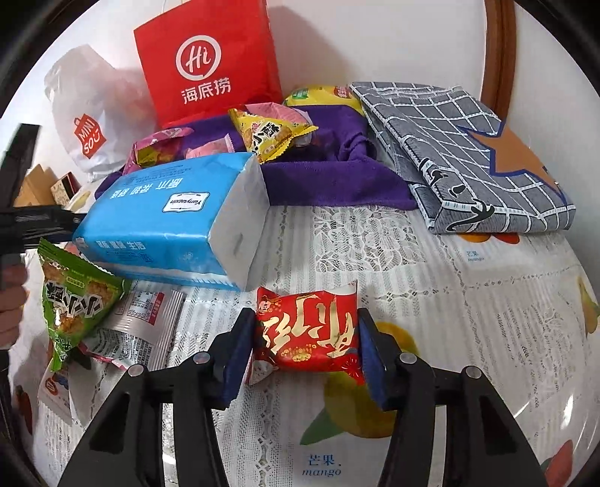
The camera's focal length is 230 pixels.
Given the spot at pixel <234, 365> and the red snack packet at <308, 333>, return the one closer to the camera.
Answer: The nearer one is the spot at pixel <234, 365>.
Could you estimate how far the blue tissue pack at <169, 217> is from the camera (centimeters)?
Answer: It's about 10.7 cm away.
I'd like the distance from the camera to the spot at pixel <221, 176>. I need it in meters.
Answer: Close to 0.126 m.
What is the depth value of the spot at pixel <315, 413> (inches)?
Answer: Looks like 3.6 in.
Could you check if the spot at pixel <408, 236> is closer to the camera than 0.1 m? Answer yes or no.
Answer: No
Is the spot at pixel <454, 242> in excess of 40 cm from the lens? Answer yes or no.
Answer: No
